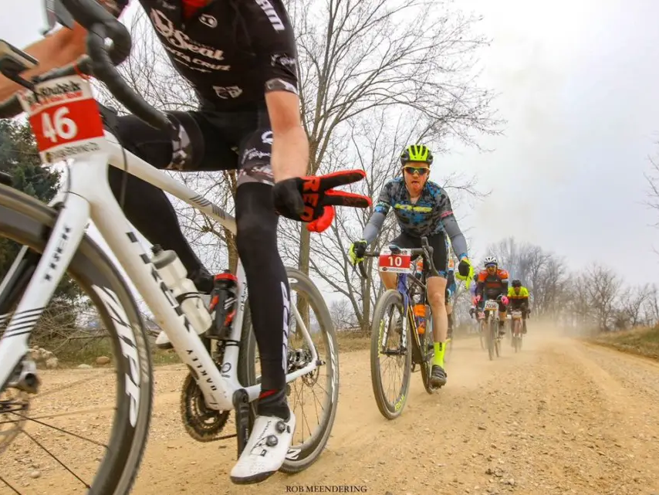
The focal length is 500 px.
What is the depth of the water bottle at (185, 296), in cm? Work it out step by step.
Opposite edges: (154, 247), (208, 330)
Actual size ~ 33.9 cm
Size in the image = sqrt((208 - 154)**2 + (330 - 247)**2) = 99 px
Depth = focal length * actual size / size in the image = 500 * 33.9 / 99 = 171.2 cm
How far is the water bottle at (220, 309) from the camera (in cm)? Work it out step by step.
Opposite edges: (226, 270), (219, 339)
Actual size ~ 27.6 cm
Size in the image = sqrt((226 - 219)**2 + (339 - 270)**2) = 69 px
Depth = focal length * actual size / size in the image = 500 * 27.6 / 69 = 200.0 cm
